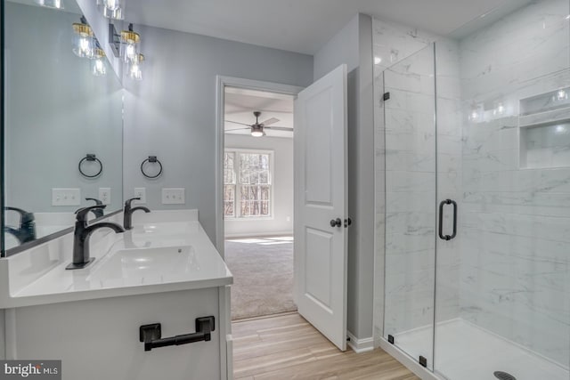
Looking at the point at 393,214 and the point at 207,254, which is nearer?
the point at 207,254

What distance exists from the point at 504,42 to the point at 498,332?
2.31m

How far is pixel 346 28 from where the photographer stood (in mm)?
2236

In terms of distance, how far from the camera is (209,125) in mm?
2371

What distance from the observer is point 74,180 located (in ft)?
4.23

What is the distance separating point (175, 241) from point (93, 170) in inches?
23.3

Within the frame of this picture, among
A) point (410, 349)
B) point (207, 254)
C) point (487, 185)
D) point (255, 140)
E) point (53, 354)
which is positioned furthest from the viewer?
point (255, 140)

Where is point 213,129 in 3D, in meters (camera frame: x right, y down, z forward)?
(-0.61, -0.52, 2.38)

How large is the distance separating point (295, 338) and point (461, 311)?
151 centimetres

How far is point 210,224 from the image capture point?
2367 millimetres

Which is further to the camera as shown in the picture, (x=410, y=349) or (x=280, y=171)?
(x=280, y=171)

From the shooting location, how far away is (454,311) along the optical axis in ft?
8.07

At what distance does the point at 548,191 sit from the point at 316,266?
5.79 ft

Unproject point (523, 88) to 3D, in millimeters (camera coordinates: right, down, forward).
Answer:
(1787, -761, 2100)

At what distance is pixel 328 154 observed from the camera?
7.26 ft

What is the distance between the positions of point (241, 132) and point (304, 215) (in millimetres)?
4300

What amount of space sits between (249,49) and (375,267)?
7.02ft

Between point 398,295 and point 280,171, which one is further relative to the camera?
point 280,171

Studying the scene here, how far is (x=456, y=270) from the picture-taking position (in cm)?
249

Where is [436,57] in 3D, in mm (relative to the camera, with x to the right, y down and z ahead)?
(1274, -1114, 2350)

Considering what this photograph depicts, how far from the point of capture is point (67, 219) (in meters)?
1.16

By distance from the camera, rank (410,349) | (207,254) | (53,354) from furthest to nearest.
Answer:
(410,349) → (207,254) → (53,354)

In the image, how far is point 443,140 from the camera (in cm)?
242
